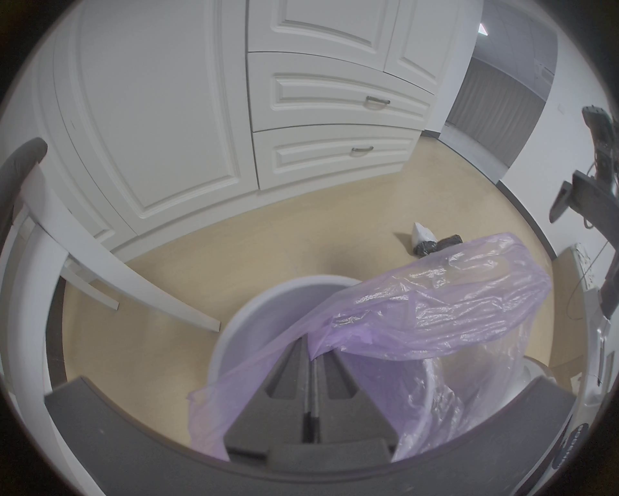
Along the camera's viewing axis, the spot at pixel 402,112 is 47.4 cm out.
The estimated distance from the spot at pixel 331,217 to the spot at pixel 303,140 is 26.4 cm.
The spot at pixel 405,171 and the spot at pixel 388,214 are 46.6 cm apart.
The estimated depth of the spot at pixel 177,378 from the camera is 25.8 cm.
The distance from the camera to the spot at pixel 201,127 is 27.3 cm.
Between the spot at pixel 331,217 and the spot at pixel 303,140, the one that lies farther from the camera is the spot at pixel 331,217.
In camera coordinates, the spot at pixel 388,214 has a depth of 61.2 cm.
